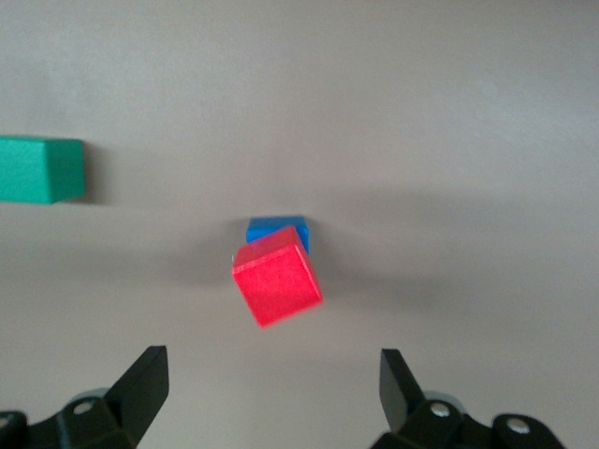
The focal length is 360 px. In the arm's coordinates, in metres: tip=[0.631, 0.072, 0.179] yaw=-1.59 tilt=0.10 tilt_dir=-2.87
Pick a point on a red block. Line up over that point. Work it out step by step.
Red block: at (273, 270)
Where the gripper would land: (281, 282)
Gap right in the image ≈ -0.005 m
Gap up in the image ≈ 0.009 m
Image right, in the arm's axes = (cos(yaw), sin(yaw)) = (cos(-1.59), sin(-1.59)) = (-0.019, -1.000)
Image up, in the arm's axes = (-sin(yaw), cos(yaw)) = (1.000, -0.019)
Move = gap right · image right + gap up · image up = -0.005 · (-0.019, -1.000) + 0.009 · (1.000, -0.019) = (0.009, 0.005) m
Goal = tip + move = (0.631, 0.072) + (0.009, 0.005) = (0.640, 0.077) m
Distance to move = √(0.009² + 0.005²) = 0.010 m
Lined up before moving (within 0.02 m)? 0.010 < 0.02, so yes
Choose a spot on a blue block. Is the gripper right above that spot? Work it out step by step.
Blue block: at (260, 226)
Where the gripper would land: (281, 282)
Gap right in the image ≈ -0.018 m
Gap up in the image ≈ 0.029 m
Image right, in the arm's axes = (cos(yaw), sin(yaw)) = (cos(-1.59), sin(-1.59)) = (-0.019, -1.000)
Image up, in the arm's axes = (-sin(yaw), cos(yaw)) = (1.000, -0.019)
Move = gap right · image right + gap up · image up = -0.018 · (-0.019, -1.000) + 0.029 · (1.000, -0.019) = (0.029, 0.017) m
Goal = tip + move = (0.631, 0.072) + (0.029, 0.017) = (0.660, 0.089) m
Distance to move = √(0.029² + 0.017²) = 0.034 m
Lined up (within 0.02 m)? 0.034 ≥ 0.02, so no
